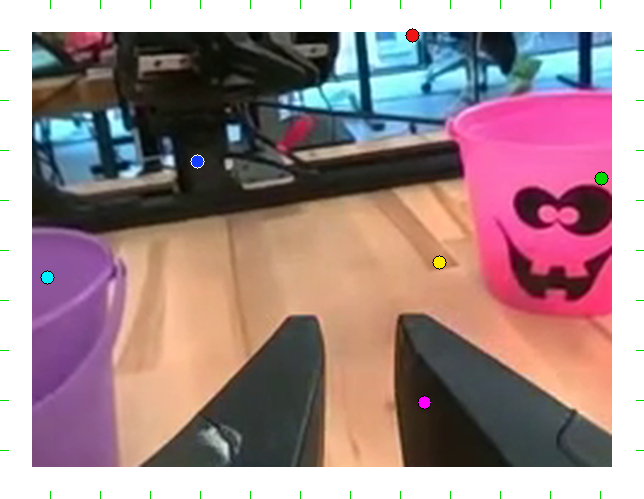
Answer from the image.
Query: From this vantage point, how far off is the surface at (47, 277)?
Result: 40.1 cm
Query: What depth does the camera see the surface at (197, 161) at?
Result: 74.2 cm
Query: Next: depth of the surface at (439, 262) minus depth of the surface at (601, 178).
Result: 14.6 cm
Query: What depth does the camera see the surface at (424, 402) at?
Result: 9.2 cm
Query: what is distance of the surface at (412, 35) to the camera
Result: 468.0 cm
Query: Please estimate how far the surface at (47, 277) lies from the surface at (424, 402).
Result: 34.5 cm
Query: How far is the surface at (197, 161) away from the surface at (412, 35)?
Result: 416.7 cm
